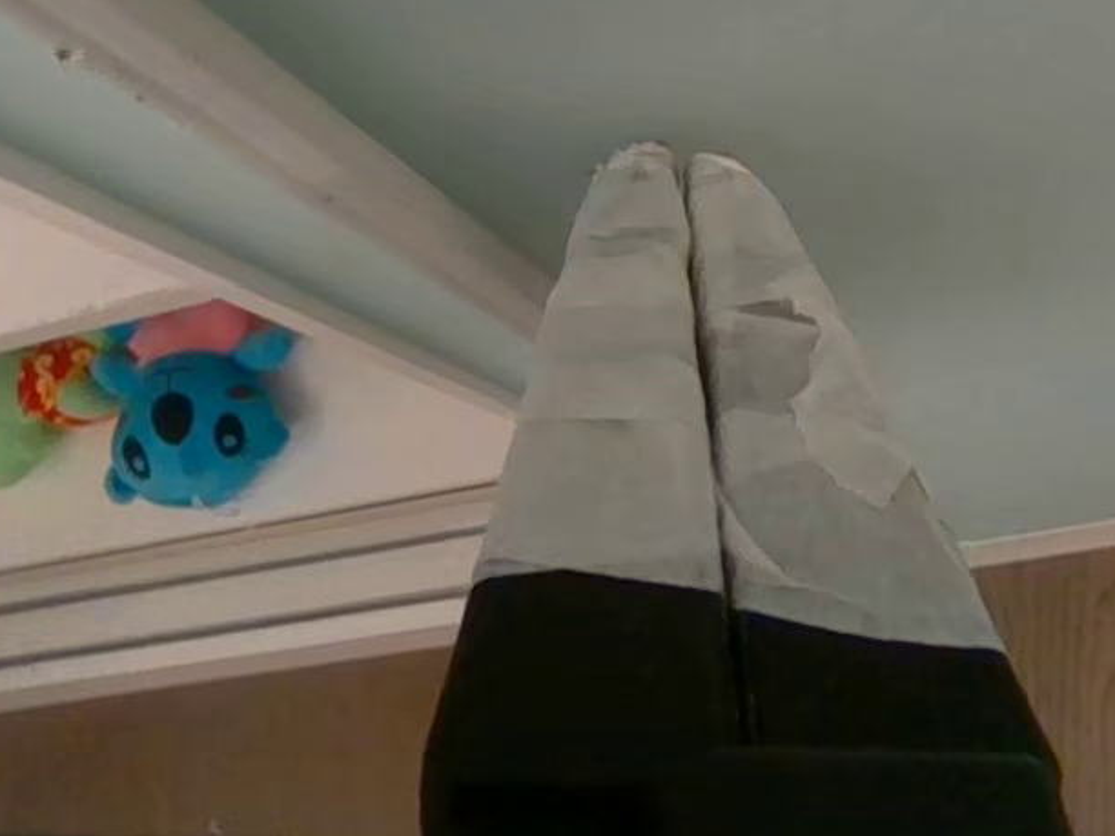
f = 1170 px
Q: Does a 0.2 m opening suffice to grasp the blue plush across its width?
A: yes
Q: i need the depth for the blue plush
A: 0.85 m
